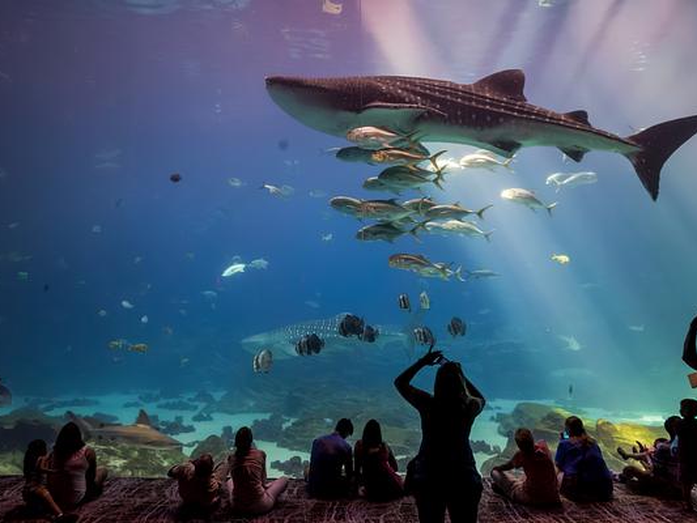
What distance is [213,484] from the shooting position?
169 inches

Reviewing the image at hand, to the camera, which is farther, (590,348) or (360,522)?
(590,348)

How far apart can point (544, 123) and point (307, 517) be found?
495cm

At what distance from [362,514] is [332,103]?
14.0 feet

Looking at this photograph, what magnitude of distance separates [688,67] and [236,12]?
25.9 meters

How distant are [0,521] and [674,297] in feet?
176

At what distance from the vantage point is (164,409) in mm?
25979

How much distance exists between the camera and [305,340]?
8147 millimetres

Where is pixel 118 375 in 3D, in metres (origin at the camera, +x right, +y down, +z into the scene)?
(-25.00, 12.46, 46.22)

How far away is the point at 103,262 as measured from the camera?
79.7 meters

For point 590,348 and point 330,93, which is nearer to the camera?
point 330,93

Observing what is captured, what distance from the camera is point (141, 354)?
165 ft

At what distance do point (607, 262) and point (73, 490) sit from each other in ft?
227

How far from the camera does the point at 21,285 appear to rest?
52.4 metres

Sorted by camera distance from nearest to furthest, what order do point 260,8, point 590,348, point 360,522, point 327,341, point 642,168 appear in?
1. point 360,522
2. point 642,168
3. point 260,8
4. point 327,341
5. point 590,348

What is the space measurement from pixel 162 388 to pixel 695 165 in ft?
173

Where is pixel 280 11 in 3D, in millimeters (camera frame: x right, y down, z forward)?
(-3345, -12358, 20857)

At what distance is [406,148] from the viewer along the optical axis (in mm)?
6101

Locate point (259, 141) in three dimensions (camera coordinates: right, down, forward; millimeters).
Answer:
(-9887, -13330, 47137)

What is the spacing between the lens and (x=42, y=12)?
21741 millimetres

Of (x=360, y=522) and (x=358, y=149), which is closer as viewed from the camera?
(x=360, y=522)

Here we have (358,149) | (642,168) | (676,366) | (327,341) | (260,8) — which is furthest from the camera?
(676,366)

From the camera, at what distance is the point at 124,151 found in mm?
51256
